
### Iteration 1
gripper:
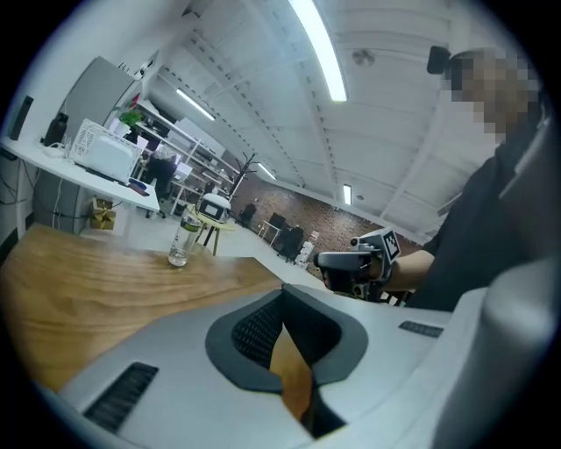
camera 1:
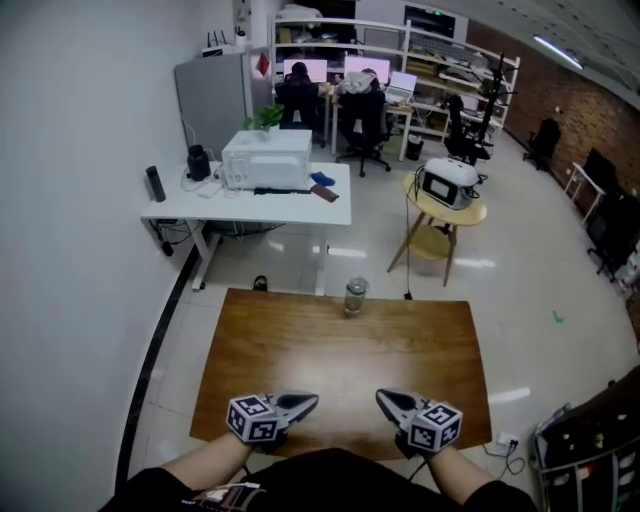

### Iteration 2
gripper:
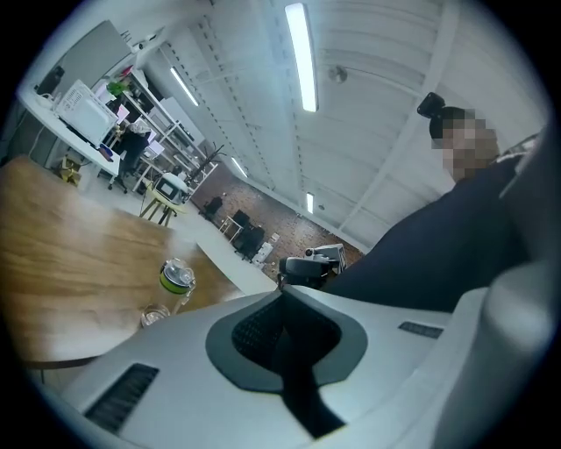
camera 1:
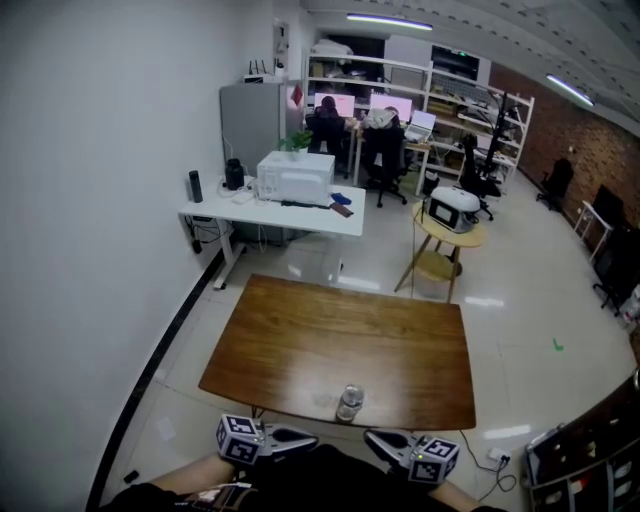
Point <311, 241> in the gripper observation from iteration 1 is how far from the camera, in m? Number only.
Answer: 4.67
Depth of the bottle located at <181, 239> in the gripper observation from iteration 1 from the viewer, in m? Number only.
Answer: 0.37
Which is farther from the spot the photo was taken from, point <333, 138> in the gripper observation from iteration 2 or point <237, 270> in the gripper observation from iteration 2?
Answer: point <237, 270> in the gripper observation from iteration 2
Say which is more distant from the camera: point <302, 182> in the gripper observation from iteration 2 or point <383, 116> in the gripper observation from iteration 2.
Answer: point <302, 182> in the gripper observation from iteration 2
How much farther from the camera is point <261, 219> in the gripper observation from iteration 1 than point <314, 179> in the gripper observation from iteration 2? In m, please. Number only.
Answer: 2.26
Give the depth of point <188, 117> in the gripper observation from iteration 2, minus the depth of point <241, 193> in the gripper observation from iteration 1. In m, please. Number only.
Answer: -3.02
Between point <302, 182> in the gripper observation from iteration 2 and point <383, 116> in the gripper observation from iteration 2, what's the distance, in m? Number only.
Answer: 2.82
